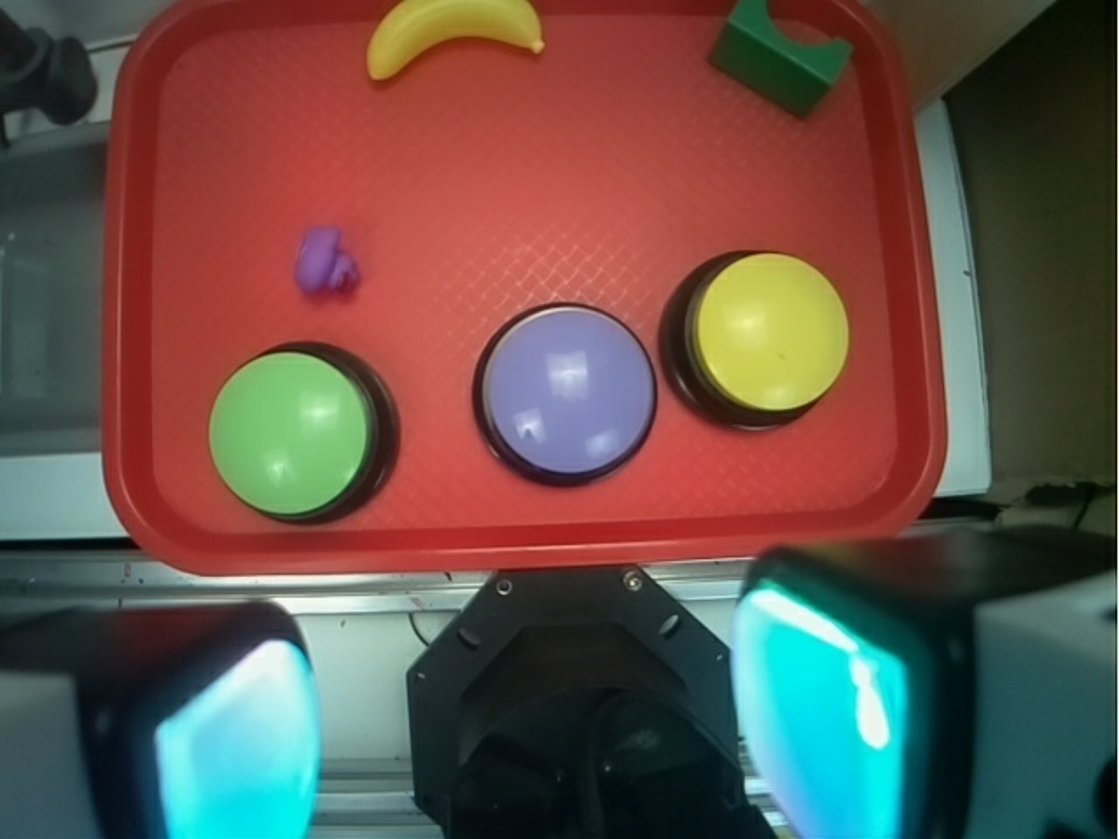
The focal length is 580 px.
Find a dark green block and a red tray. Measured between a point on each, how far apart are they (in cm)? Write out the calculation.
Dark green block: at (778, 55), depth ≈ 26.6 cm
Red tray: at (525, 540), depth ≈ 26.9 cm
Offset across the image ≈ 26.4 cm
Depth offset = 26.9 − 26.6 = 0.3 cm
Distance = √(offset across the image² + depth offset²) = √(26.4² + 0.3²) = 26.4 cm
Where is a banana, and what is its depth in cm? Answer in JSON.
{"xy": [455, 34], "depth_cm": 27.6}
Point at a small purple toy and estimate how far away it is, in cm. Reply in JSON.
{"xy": [326, 263], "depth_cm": 25.5}
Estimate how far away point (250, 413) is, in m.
0.244
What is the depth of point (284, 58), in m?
0.283
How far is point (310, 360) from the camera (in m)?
0.246
